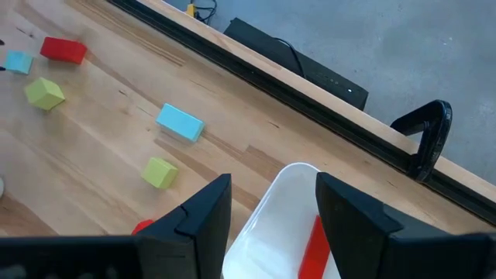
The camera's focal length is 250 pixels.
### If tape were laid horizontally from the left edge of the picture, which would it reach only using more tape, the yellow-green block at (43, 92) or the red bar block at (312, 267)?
the red bar block

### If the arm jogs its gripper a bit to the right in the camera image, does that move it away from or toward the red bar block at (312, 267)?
toward

